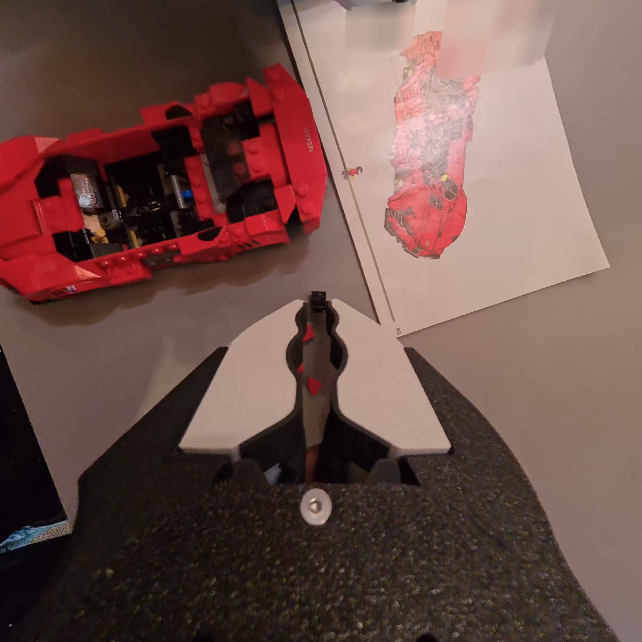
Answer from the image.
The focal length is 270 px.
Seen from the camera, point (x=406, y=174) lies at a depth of 5.7 in.
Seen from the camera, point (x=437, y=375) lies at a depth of 3.3 in.
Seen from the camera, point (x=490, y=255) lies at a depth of 5.9 in.
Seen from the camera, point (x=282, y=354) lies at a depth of 3.6 in.
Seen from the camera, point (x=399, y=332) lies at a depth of 5.9 in.
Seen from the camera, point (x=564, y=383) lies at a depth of 6.1 in.
